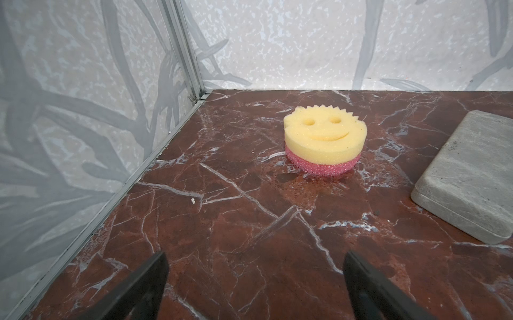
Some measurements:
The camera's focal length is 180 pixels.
Q1. Does a 60 mm opening suffice to grasp the yellow smiley sponge seen at column 325, row 134 across its width? True or false?
A1. false

Q2. Please give distance of the grey stone block seen at column 463, row 187 from the yellow smiley sponge seen at column 325, row 134. Use mm.
A2. 129

